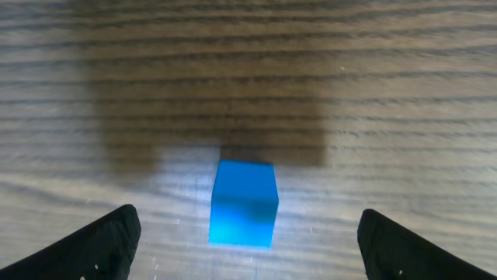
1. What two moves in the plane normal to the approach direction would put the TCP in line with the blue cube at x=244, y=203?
left: 0.2 cm, up: 0.6 cm
